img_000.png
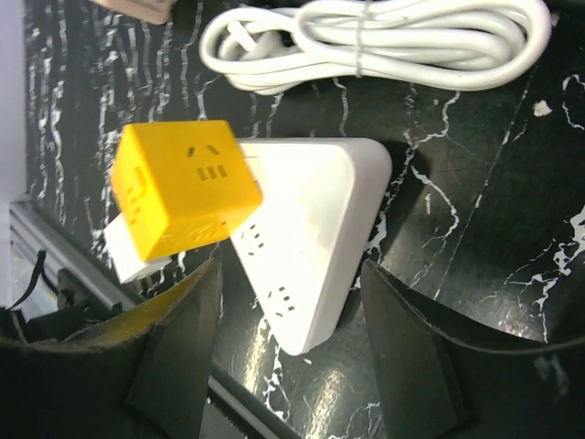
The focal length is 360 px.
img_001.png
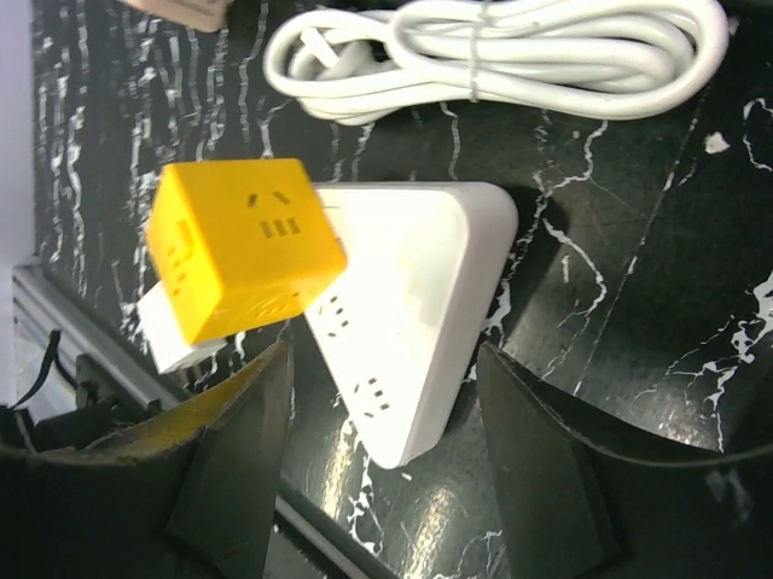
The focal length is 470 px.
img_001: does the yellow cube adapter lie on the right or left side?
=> left
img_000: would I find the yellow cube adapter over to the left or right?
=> left
